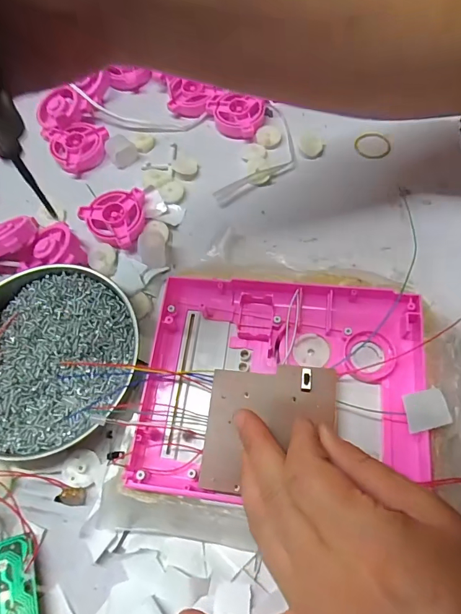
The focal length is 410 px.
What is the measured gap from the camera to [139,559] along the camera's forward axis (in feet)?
0.796

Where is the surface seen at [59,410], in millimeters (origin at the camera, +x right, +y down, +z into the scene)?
(-115, 69, 275)

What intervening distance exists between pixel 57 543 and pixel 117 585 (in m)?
0.046

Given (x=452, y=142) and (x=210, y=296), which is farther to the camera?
(x=452, y=142)

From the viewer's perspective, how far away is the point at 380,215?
0.342 metres

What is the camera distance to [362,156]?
0.367 meters

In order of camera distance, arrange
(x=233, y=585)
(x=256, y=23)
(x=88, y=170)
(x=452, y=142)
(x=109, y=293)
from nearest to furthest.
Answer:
1. (x=256, y=23)
2. (x=233, y=585)
3. (x=109, y=293)
4. (x=452, y=142)
5. (x=88, y=170)

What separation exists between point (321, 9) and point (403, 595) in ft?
0.789

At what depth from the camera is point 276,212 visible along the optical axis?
345mm

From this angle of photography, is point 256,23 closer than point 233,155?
Yes

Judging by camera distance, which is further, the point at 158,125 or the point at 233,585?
the point at 158,125

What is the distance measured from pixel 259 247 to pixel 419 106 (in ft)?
0.474

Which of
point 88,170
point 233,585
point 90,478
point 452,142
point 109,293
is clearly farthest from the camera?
point 88,170

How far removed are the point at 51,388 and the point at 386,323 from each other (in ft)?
0.747

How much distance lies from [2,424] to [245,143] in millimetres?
304

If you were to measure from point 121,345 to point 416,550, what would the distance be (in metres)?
0.210

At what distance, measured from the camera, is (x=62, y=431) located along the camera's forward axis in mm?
265

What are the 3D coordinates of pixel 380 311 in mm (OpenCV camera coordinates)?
(95, 3, 258)

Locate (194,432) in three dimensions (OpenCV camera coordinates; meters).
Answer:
(-0.021, 0.075, 0.244)

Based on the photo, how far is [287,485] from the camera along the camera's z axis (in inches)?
7.07

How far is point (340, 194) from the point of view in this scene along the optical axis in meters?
0.352

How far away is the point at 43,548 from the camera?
0.249 metres

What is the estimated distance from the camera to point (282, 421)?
9.24 inches
